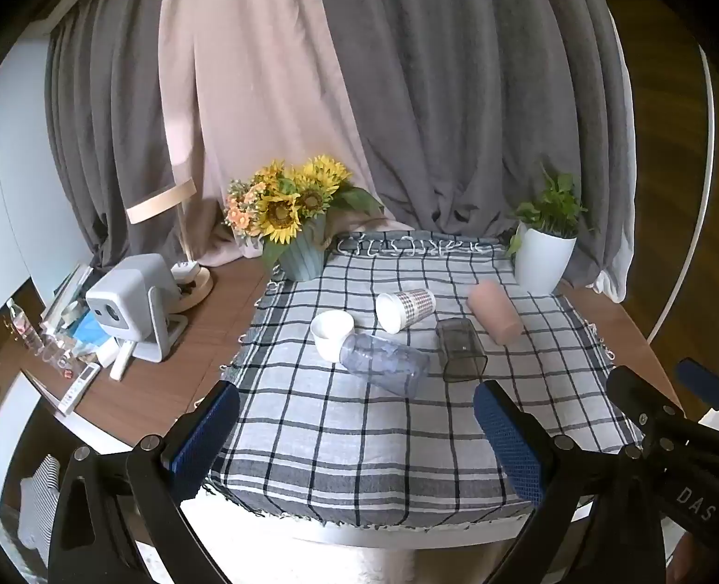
Q1. Where in the image do you see the sunflower vase, and how far from the camera (in centimetres)?
A1. (300, 255), 61.0cm

Q2. Find a pink cup and give the pixel.
A2. (494, 311)

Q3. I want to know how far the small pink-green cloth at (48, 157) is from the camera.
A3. I don't see any small pink-green cloth in this image.

Q4. Where in the image can you see the patterned paper cup?
A4. (405, 309)

Q5. Give the pixel coordinates of a wooden table.
A5. (211, 320)

Q6. Which one is more in the foreground, the spot at (480, 473) or the spot at (270, 313)?
A6. the spot at (480, 473)

